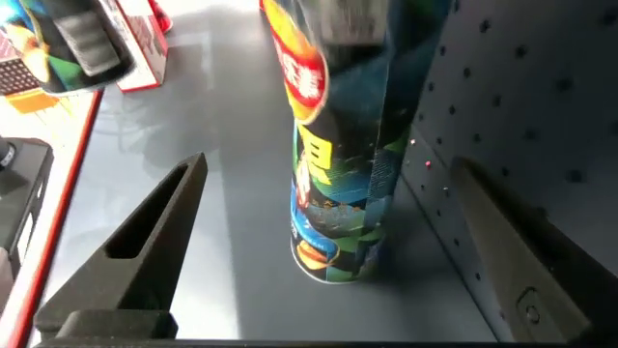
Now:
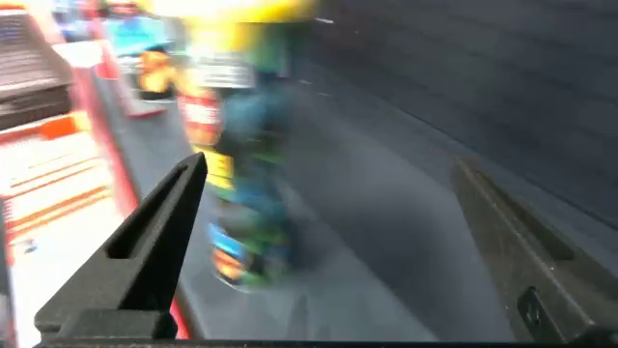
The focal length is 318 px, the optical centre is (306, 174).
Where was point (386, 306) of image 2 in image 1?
out of view
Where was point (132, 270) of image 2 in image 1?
on the gripper
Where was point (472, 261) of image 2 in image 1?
out of view
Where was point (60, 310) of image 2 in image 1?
on the gripper
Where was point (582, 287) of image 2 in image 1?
on the gripper
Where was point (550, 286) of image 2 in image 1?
on the gripper
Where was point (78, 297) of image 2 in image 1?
on the gripper
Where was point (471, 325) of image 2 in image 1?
out of view
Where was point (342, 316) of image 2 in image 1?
out of view
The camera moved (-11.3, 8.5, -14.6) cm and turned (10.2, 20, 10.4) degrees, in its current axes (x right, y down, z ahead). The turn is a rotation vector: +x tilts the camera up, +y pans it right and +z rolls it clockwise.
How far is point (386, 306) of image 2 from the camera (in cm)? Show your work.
Same point in image 1: out of view, so can't triangulate
Depth by eye ≈ 25.5 cm
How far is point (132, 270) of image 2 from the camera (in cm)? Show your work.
Same point in image 1: it moves with the camera, so can't triangulate
Depth by eye ≈ 7.0 cm
